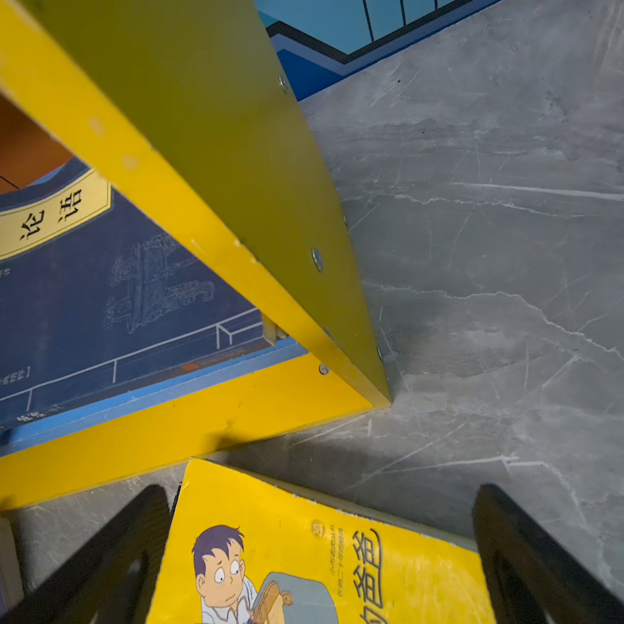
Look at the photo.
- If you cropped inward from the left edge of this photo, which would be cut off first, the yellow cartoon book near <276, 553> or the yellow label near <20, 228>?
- the yellow label
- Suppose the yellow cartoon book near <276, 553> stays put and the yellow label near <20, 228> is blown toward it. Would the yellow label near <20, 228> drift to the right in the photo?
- yes
